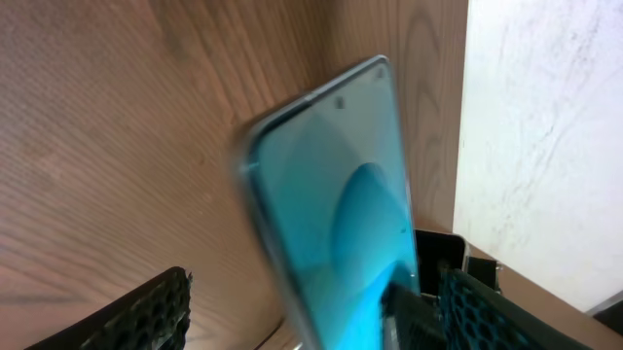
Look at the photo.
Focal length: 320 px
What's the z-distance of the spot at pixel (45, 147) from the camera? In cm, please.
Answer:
The spot at pixel (45, 147) sits about 18.9 centimetres away.
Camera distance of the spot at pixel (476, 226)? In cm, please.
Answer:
The spot at pixel (476, 226) sits about 85.7 centimetres away.
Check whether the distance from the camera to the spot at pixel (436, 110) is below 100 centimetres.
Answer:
yes
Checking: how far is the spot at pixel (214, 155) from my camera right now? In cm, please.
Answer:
It's about 27.1 centimetres away.
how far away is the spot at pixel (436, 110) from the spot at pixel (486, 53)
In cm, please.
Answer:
They're about 10.3 centimetres apart.
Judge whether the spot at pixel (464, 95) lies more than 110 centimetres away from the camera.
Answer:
no
